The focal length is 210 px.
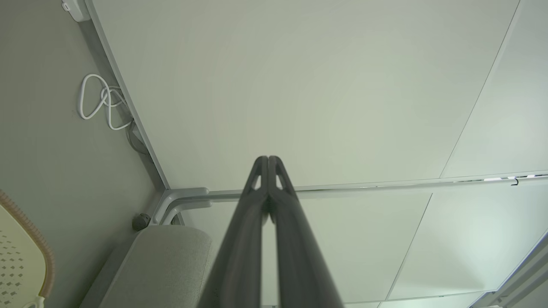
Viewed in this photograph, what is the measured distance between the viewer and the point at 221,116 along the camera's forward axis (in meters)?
0.724

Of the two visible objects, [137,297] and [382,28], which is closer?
[137,297]

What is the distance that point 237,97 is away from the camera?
687 millimetres

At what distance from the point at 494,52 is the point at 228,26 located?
80.7 centimetres

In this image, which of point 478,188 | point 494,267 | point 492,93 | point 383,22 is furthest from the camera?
point 494,267

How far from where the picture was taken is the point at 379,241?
1.073 meters

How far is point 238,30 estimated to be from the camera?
1.911 ft

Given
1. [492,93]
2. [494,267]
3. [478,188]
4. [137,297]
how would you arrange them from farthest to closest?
[494,267]
[478,188]
[492,93]
[137,297]

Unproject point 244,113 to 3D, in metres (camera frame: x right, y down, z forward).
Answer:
(-0.098, -0.117, 0.718)

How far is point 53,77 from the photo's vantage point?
1.641ft

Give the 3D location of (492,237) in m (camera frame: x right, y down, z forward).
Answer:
(1.182, 0.487, 1.064)

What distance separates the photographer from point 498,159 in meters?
0.828

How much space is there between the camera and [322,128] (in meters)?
0.754

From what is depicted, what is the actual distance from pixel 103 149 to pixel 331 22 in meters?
0.789

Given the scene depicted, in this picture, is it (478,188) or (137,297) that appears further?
(478,188)

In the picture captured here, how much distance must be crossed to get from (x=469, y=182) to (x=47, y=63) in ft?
4.909

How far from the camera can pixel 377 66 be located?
63.7cm

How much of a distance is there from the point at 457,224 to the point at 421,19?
99.2cm

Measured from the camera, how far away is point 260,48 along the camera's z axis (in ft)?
1.998

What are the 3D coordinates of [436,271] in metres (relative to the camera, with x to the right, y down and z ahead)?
(1.006, 0.771, 1.243)

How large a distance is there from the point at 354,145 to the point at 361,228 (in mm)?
477

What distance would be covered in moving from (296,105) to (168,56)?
41.9 centimetres

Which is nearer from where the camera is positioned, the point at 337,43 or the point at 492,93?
the point at 337,43
